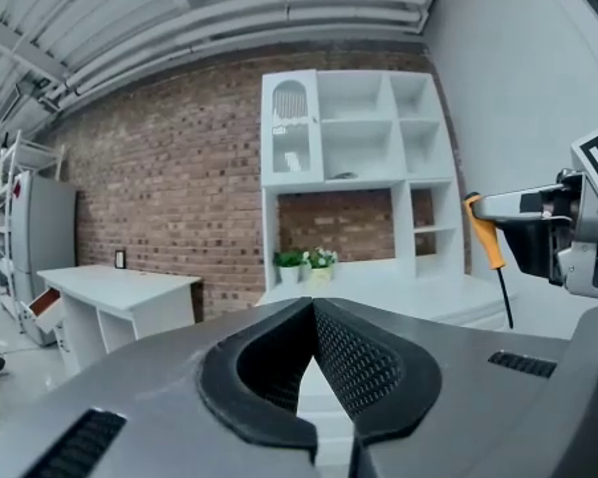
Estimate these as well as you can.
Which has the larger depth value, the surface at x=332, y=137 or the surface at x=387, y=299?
the surface at x=332, y=137

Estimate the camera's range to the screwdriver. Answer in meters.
0.191 m

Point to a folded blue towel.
This photo doesn't show any folded blue towel.

